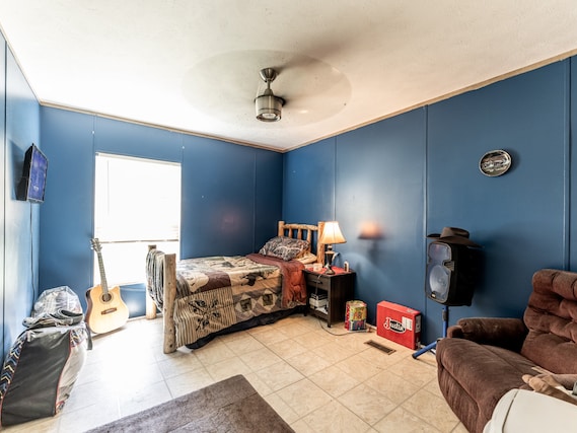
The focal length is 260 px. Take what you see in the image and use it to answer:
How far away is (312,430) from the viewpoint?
1.70 metres

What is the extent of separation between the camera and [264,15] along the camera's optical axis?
1.62 m

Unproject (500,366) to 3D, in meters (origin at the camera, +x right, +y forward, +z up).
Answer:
(1.28, 1.58, -0.91)

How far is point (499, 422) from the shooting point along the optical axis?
3.00 feet

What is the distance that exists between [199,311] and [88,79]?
8.14ft

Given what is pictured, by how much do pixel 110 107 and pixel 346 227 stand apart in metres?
3.33

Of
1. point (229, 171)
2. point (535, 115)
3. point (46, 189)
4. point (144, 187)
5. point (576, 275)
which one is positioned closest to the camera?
point (576, 275)

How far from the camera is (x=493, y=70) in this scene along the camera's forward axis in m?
2.22

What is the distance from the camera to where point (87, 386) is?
6.97 feet

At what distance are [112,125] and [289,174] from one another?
275 cm

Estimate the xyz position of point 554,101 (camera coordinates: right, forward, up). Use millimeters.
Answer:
(2082, 2046, 899)

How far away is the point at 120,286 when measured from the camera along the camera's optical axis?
343 centimetres

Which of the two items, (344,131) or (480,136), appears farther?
(344,131)

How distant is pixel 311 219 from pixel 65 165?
333 centimetres

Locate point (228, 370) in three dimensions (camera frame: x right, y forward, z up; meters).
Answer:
(-0.54, 2.36, -1.38)

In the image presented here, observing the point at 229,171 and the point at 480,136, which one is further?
the point at 229,171

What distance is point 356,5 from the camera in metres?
1.53

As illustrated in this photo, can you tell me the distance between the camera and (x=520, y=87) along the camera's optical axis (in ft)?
7.25

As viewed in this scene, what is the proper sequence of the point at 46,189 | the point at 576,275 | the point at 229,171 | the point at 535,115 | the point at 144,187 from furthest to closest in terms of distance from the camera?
1. the point at 229,171
2. the point at 144,187
3. the point at 46,189
4. the point at 535,115
5. the point at 576,275

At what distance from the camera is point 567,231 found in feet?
6.46

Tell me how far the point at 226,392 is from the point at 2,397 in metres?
1.41

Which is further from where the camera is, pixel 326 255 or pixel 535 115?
pixel 326 255

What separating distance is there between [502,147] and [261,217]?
11.3 ft
